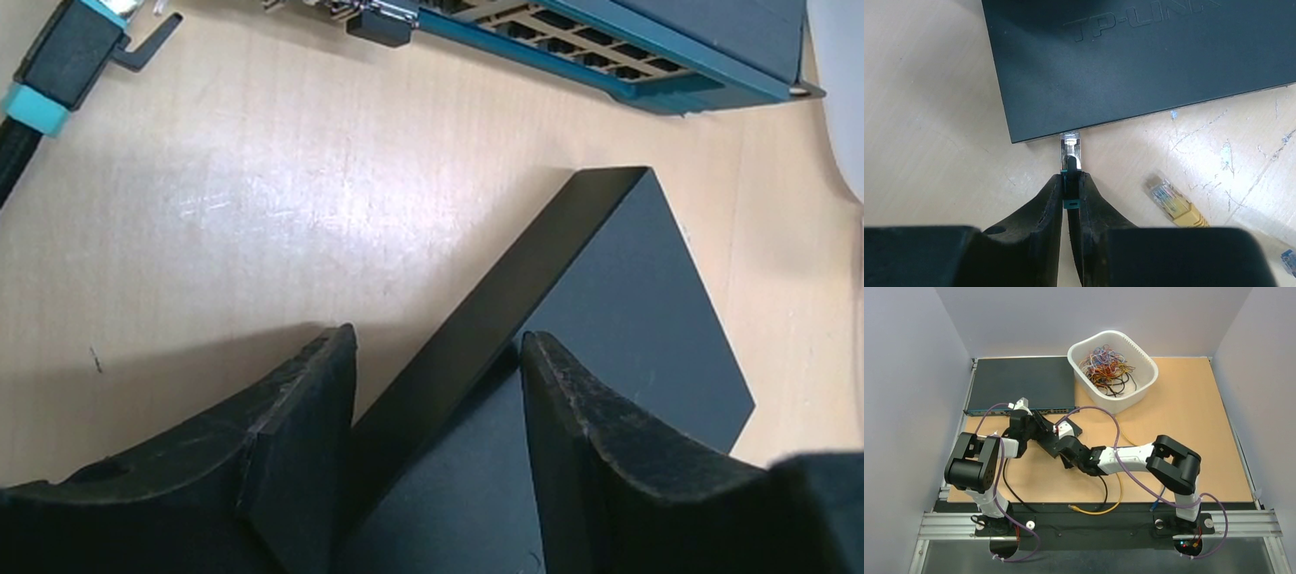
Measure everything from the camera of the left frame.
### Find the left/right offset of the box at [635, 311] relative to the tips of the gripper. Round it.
It's 5 cm right.

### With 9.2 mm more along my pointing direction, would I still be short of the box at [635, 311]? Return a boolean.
True

